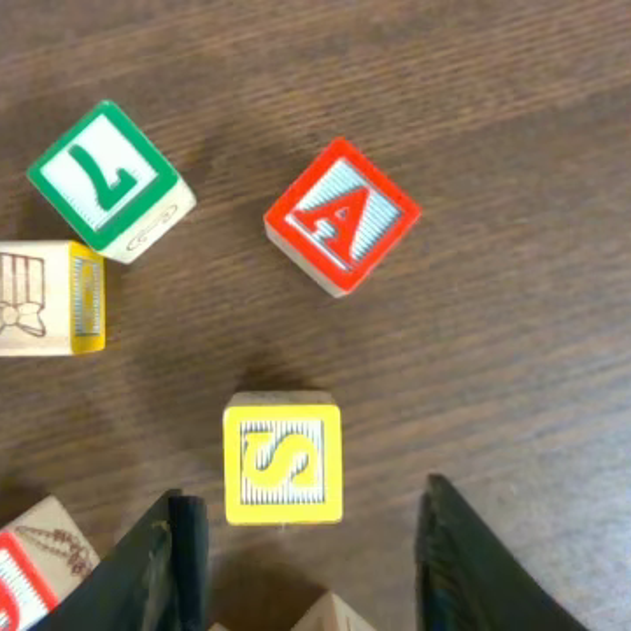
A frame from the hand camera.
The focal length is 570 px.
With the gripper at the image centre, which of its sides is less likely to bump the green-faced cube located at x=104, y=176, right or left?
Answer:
right
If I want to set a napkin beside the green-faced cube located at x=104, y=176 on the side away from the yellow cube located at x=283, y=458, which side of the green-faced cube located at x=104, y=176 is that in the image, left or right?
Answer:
left
